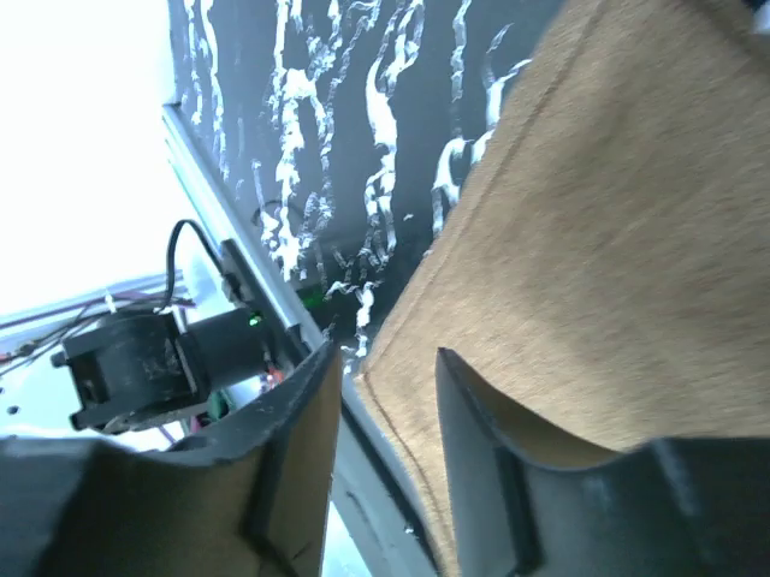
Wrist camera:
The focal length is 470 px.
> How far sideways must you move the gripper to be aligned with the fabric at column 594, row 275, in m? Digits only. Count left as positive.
-0.060
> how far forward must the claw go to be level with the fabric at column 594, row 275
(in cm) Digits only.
0.9
